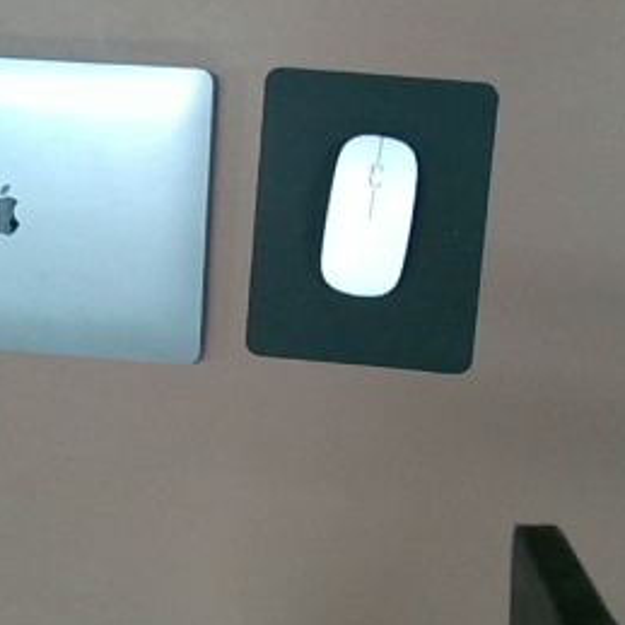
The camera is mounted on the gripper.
- If a gripper is opened to exactly fit the white mouse and then used on the laptop, would the opening be too wide or too narrow?
- Too narrow
- If something were placed exactly halfway between the laptop and the white mouse, would it appear to the right of the laptop?
- Yes
- Suppose the picture is reflected across a vertical line. Would the laptop then sit to the left or right of the white mouse?
- Right
- Should the robot plan a narrower path for the white mouse than for the laptop?
- Yes
